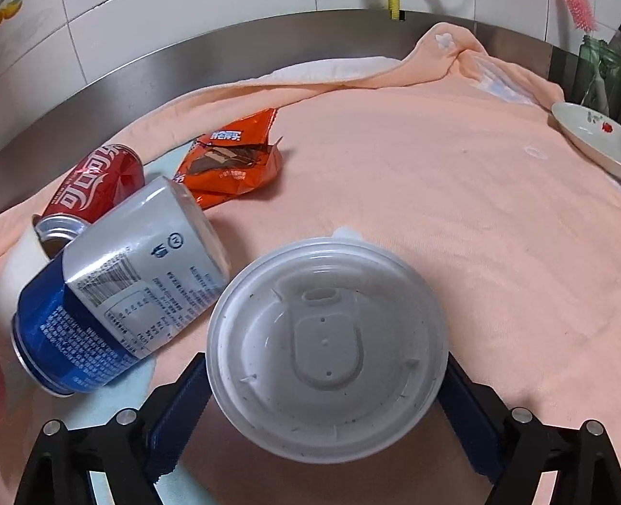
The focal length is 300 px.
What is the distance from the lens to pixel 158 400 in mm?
76

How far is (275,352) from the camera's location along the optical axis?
11.5 centimetres

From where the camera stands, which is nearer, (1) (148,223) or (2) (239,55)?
(1) (148,223)

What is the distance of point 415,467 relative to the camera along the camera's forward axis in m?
0.084

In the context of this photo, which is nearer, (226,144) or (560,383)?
(560,383)

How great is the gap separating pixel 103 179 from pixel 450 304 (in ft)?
0.719

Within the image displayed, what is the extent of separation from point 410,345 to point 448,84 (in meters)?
0.426

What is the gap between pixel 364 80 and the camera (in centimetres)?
32.3

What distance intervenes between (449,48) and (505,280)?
43.1cm

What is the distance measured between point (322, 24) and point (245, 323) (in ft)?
1.308

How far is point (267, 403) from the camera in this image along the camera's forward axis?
100 millimetres

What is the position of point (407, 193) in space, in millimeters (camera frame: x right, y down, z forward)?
(64, -40, 187)

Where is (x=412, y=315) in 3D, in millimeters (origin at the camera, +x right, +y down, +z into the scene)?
(40, 25, 111)

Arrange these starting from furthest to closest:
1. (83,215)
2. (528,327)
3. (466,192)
(466,192), (83,215), (528,327)

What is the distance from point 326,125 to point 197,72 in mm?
196

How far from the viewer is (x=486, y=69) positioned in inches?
13.95

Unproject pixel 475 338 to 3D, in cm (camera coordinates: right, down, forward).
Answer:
(7.5, 3.8, 11.5)

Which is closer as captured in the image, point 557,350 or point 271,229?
point 557,350

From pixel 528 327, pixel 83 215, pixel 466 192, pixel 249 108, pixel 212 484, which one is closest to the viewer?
pixel 212 484

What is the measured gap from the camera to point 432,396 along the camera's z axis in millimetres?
87

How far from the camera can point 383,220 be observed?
172 mm

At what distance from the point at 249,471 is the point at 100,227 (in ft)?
0.375

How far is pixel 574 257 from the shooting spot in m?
0.133
